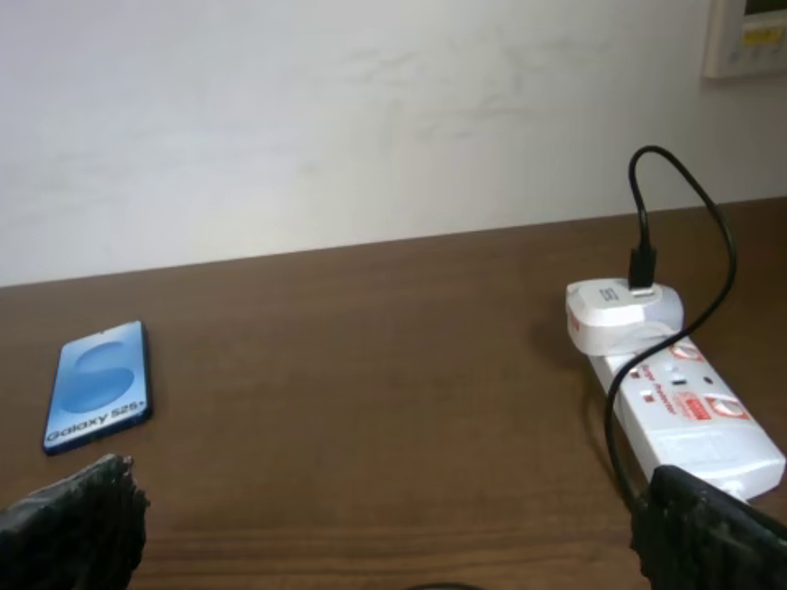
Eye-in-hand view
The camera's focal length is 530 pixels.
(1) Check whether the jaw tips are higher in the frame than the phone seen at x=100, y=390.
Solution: No.
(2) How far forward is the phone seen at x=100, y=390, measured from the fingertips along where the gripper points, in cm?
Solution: 27.6 cm more.
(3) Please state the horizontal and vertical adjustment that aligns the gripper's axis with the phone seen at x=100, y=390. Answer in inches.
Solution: Move the gripper 9.2 in left and 6.8 in down.
